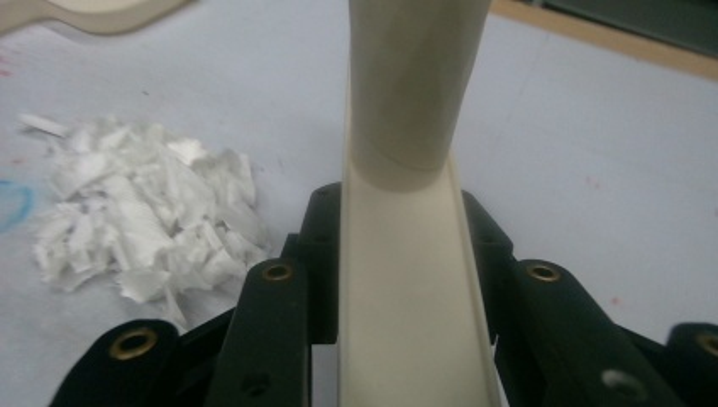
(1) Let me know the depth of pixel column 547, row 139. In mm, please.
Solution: Depth: 255 millimetres.
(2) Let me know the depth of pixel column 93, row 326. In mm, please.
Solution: Depth: 158 millimetres.
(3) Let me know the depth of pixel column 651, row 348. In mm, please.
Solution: Depth: 63 millimetres.
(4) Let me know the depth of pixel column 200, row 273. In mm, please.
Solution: Depth: 176 millimetres.
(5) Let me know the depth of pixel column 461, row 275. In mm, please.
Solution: Depth: 76 millimetres.
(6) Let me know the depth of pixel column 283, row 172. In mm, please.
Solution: Depth: 219 millimetres.
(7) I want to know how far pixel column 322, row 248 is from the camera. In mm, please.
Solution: It's 82 millimetres away.
